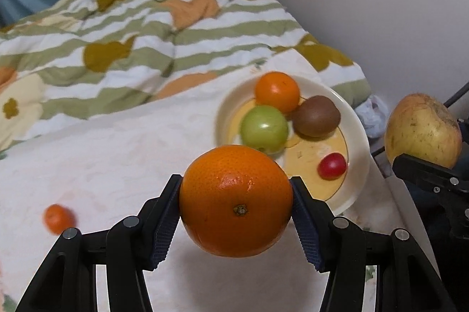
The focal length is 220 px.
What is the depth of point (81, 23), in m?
0.679
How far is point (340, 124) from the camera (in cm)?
28.6
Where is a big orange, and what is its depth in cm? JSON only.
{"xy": [235, 195], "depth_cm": 8.7}
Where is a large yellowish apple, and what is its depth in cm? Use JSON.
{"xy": [421, 129], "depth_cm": 10.6}
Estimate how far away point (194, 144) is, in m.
0.259
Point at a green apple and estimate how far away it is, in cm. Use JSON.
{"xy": [263, 126], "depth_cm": 22.2}
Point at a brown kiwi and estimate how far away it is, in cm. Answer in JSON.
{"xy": [316, 116], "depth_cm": 25.2}
